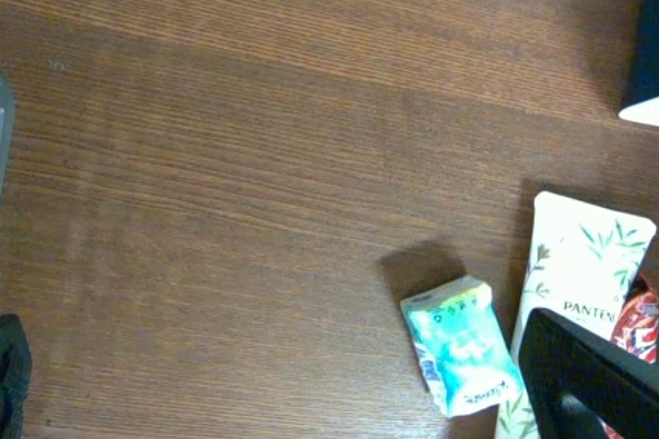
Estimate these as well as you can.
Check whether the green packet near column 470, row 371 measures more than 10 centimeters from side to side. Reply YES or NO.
NO

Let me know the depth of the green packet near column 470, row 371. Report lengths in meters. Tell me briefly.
The green packet near column 470, row 371 appears at a camera distance of 0.30 meters.

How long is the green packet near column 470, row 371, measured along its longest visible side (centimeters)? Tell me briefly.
Tip to tip, the green packet near column 470, row 371 measures about 8 centimeters.

